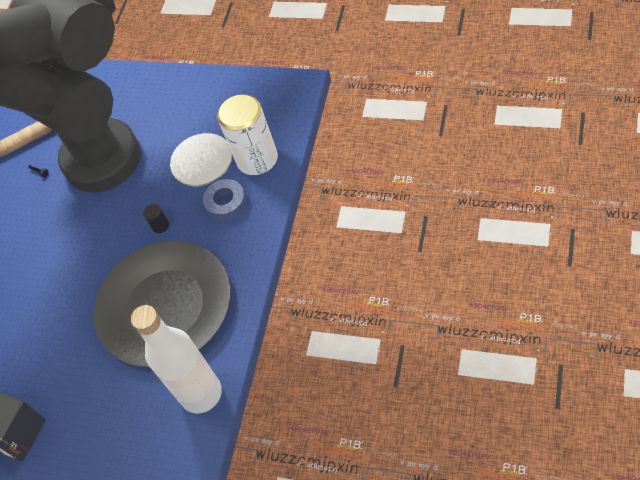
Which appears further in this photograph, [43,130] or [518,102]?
[518,102]

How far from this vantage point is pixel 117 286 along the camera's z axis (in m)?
1.339

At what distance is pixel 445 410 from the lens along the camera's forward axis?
205.7 centimetres

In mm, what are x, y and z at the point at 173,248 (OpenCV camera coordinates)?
(-217, 13, 1353)

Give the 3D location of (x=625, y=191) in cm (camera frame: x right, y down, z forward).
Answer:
(76.0, -12.1, 226.8)

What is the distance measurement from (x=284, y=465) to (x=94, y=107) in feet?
3.397

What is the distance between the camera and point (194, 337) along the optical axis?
4.175 feet

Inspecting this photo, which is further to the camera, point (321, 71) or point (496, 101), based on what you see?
point (496, 101)

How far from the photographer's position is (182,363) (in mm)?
1108

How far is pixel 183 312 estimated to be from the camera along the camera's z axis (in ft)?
4.283

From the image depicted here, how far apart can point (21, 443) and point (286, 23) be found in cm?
183.8

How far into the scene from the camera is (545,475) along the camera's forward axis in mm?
1944

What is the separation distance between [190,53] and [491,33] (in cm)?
90.2

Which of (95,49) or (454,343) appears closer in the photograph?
(95,49)

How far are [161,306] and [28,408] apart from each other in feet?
0.751

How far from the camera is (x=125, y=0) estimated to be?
9.699 feet

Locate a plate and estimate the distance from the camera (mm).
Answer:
(167,287), 1332 mm

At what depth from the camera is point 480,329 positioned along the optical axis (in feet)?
7.034
